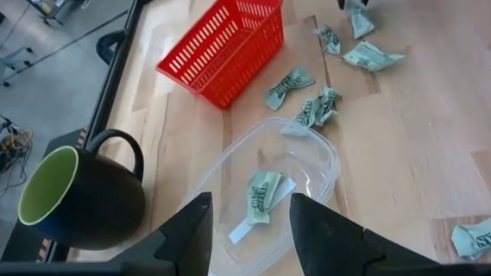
What's the approach-axis offset to the mug from the fingertips?
=> Approx. 5.3 inches.
What's the forward offset of the red basket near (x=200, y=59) from the fingertips along the tool axis?
=> Approx. 13.0 inches.
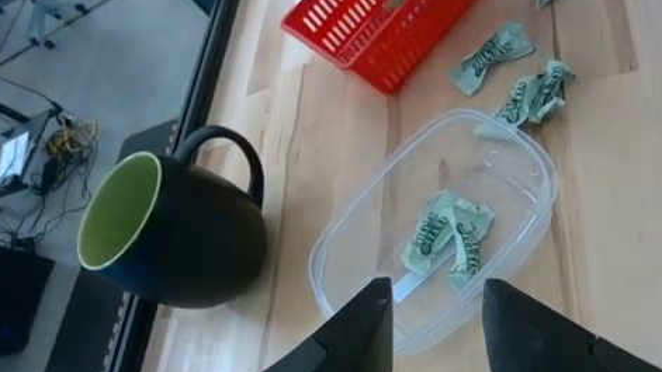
What's the approach-axis offset to the mug from the fingertips?
=> Approx. 6.6 inches.
What's the forward offset of the red basket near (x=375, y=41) from the fingertips along the tool axis?
=> Approx. 9.7 inches.
